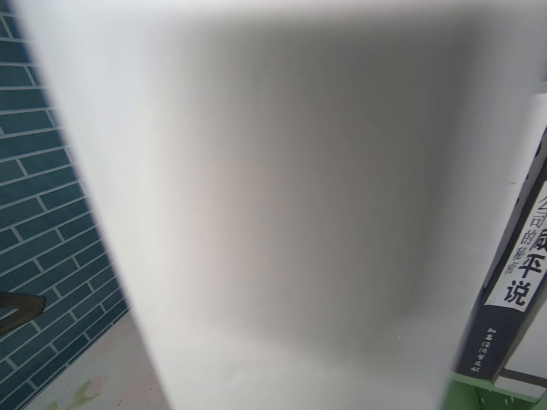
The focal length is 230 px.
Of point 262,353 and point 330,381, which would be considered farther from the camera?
point 262,353

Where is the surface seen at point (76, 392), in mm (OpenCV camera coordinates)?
(-450, 404, 568)

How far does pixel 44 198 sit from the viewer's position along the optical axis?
61.9cm

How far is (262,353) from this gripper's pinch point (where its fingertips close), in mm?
15

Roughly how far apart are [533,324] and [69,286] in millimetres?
924

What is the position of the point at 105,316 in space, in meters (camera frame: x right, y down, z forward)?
(-0.507, 0.320, 0.755)

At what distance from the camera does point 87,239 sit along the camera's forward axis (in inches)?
27.78

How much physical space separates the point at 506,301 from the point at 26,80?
91.3cm

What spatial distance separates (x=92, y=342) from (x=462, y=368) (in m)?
0.884

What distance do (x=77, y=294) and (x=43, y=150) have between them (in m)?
0.359

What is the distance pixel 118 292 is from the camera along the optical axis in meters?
0.790

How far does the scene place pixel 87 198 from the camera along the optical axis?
701 mm

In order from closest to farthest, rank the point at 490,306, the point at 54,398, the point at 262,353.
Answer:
the point at 262,353, the point at 490,306, the point at 54,398

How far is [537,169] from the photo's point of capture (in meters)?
0.147

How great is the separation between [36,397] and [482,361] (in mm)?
911

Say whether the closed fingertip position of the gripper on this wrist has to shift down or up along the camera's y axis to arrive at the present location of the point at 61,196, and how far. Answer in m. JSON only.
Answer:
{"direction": "up", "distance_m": 0.072}

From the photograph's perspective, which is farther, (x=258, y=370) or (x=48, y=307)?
(x=48, y=307)

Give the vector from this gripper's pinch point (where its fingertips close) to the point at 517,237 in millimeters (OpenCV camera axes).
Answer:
(184, -30, 70)

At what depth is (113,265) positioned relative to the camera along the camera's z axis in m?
0.774

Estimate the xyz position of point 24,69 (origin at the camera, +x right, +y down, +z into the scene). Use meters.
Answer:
(-0.534, -0.274, 0.582)

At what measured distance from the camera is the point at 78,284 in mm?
692

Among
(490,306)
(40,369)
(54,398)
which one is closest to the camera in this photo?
(490,306)

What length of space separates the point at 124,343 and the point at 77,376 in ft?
0.337

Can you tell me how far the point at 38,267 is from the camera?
0.615 meters

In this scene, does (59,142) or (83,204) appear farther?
(83,204)

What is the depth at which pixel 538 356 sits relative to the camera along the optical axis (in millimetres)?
186

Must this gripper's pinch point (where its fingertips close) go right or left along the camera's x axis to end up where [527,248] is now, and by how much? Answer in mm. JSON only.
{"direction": "right", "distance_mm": 196}
